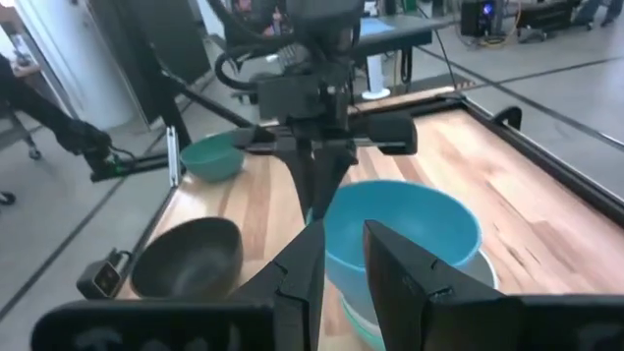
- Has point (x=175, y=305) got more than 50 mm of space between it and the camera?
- no
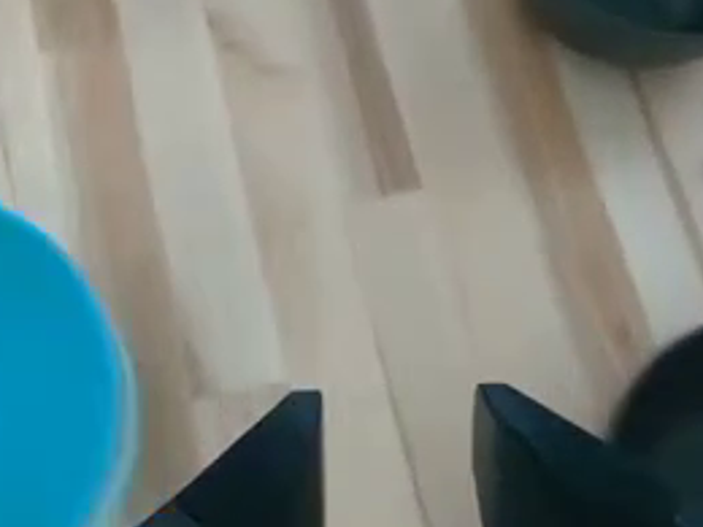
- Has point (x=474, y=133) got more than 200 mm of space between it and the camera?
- yes
